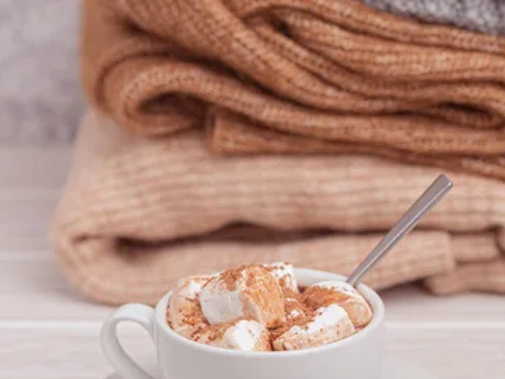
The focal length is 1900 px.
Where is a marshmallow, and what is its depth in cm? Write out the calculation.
Location: (242, 297)
Edge pixels: (199, 295), (283, 298)
Apparent size = √((283 − 199)² + (298 − 295)²) = 84 px
True size ≈ 3.3 cm
Distance = focal length × true size / apparent size = 1900 × 3.3 / 84 = 74.6 cm
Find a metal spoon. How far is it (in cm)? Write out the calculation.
Location: (403, 227)
Edge pixels: (349, 283), (448, 179)
Apparent size = √((448 − 349)² + (283 − 179)²) = 144 px
True size ≈ 6.0 cm
Distance = focal length × true size / apparent size = 1900 × 6.0 / 144 = 79.2 cm
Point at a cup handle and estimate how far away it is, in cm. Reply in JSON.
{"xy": [126, 360], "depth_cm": 79.3}
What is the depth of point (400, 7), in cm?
89.3
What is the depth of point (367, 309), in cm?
75.2
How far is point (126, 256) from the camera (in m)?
1.00
